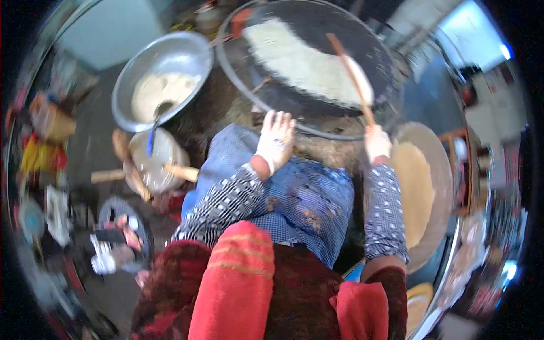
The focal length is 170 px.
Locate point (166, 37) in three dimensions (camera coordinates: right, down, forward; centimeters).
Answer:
(-55.9, -73.2, 63.8)

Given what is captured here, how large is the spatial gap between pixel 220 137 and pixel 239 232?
1.150 feet

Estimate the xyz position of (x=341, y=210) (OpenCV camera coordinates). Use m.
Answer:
(0.250, 0.141, 0.531)

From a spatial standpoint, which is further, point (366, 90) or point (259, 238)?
point (366, 90)

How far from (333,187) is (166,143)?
638 mm

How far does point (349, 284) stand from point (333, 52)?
2.171ft

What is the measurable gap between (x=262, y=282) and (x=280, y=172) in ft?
1.288

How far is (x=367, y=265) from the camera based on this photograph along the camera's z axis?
10.23 inches

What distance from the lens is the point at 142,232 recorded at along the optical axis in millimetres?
442

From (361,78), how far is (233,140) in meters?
0.457

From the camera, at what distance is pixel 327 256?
16.86 inches

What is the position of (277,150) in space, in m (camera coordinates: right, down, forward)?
(0.026, -0.045, 0.427)

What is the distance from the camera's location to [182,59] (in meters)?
0.703

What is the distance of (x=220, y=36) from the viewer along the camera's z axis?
19.96 inches

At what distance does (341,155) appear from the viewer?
3.340ft

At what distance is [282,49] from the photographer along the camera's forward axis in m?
0.475

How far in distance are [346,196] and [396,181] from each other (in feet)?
0.823

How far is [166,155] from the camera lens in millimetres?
600

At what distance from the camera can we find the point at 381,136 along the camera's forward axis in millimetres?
417
